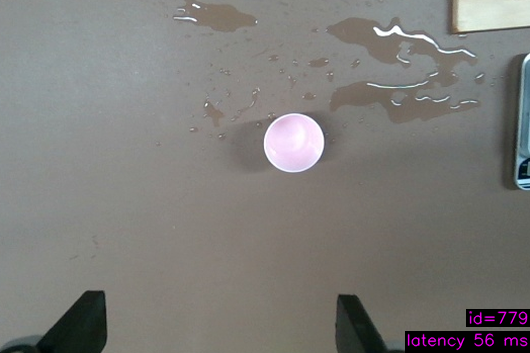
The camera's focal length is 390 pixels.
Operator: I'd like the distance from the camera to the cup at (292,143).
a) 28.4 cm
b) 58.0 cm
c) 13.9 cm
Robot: b
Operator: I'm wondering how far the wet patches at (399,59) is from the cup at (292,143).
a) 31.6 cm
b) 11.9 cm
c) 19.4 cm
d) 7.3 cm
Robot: c
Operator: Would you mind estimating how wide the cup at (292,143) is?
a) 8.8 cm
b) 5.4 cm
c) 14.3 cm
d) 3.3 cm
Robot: a
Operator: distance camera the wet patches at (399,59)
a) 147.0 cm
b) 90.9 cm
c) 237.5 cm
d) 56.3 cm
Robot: d
